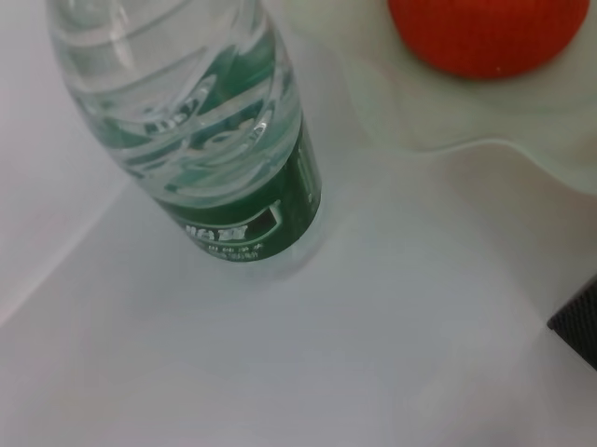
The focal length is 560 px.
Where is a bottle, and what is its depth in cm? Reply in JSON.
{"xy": [181, 84], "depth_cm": 13.0}
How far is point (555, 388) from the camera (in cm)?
21.1
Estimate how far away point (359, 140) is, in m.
0.261
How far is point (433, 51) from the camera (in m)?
0.248
